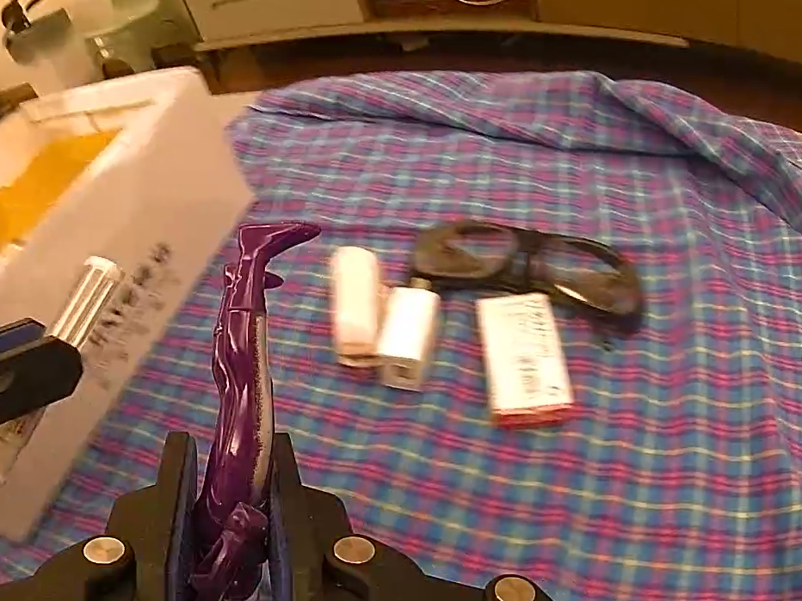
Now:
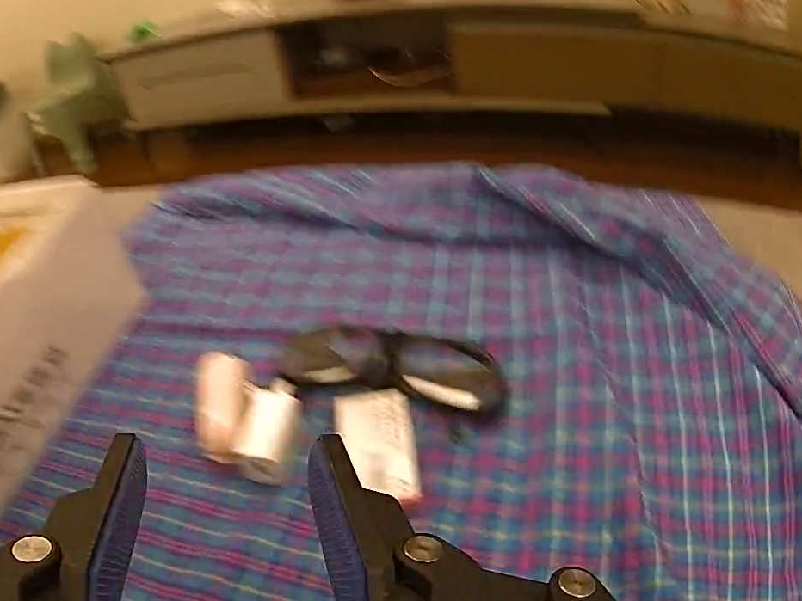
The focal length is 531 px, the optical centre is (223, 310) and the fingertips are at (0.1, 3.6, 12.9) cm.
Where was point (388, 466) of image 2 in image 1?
[539, 371]
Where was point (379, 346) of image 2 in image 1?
[517, 247]
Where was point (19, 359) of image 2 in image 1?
[123, 258]
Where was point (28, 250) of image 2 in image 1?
[129, 142]
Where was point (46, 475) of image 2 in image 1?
[154, 388]
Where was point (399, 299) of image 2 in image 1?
[526, 204]
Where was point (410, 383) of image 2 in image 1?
[553, 286]
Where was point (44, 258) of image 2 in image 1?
[147, 149]
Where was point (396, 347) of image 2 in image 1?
[533, 250]
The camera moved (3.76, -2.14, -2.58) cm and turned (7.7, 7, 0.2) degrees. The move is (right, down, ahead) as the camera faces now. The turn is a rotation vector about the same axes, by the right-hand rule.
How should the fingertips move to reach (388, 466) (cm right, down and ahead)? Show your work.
Same point in image 1: (539, 371)
Lens distortion: too large to triangulate
Estimated depth ≈ 25.3 cm
Right of the camera ≈ 8.4 cm
Down from the camera ≈ 8.0 cm
From the fingertips = (right, down, depth) - fingertips = (8.4, 8.0, 25.3) - (0.1, 3.6, 12.9) = (8.3, 4.4, 12.4) cm
Between the fingers? no
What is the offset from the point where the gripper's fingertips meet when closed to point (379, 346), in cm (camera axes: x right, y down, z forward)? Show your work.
Same point in image 1: (517, 247)
Lens distortion: too large to triangulate
Estimated depth ≈ 31.0 cm
Right of the camera ≈ 9.5 cm
Down from the camera ≈ 2.2 cm
From the fingertips = (right, down, depth) - fingertips = (9.5, 2.2, 31.0) - (0.1, 3.6, 12.9) = (9.4, -1.4, 18.1) cm
Between the fingers? no
